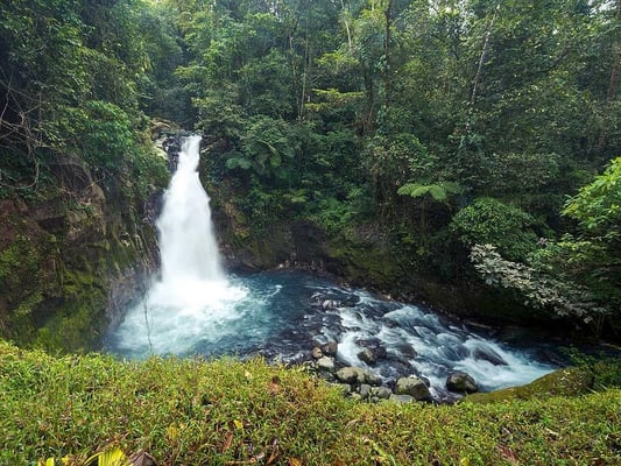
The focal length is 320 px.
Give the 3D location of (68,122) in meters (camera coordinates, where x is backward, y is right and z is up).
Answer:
(-5.58, -4.35, 1.97)

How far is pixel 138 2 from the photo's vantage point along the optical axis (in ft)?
28.9

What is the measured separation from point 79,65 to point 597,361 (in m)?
10.0

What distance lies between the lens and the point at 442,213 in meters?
10.2

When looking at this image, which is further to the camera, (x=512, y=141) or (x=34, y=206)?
(x=512, y=141)

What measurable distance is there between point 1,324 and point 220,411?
4.59 metres

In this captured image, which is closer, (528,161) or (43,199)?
(43,199)

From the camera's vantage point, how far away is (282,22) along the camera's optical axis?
14374mm

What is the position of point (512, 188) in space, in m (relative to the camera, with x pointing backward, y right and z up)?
(-9.11, 5.68, 1.26)

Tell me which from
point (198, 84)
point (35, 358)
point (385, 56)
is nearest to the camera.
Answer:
point (35, 358)

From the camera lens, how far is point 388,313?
9.24m

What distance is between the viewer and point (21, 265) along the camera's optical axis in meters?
5.08

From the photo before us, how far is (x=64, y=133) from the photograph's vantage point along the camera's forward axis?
5.88m

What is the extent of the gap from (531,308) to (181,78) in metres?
17.4

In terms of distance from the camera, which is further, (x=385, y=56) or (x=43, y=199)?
(x=385, y=56)

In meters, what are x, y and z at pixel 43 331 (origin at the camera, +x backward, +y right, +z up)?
(-5.16, -4.44, -1.64)

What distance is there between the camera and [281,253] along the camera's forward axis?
43.7 ft

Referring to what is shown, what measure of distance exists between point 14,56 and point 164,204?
7599 millimetres

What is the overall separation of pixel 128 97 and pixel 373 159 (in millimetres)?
7399

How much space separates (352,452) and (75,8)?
29.6 feet

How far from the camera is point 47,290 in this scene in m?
5.42

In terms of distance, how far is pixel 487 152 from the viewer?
9407mm

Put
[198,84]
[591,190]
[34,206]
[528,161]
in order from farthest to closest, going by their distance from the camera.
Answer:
[198,84], [528,161], [34,206], [591,190]
